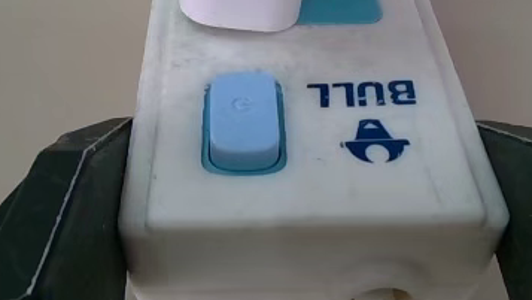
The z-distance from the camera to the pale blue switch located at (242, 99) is four inches.
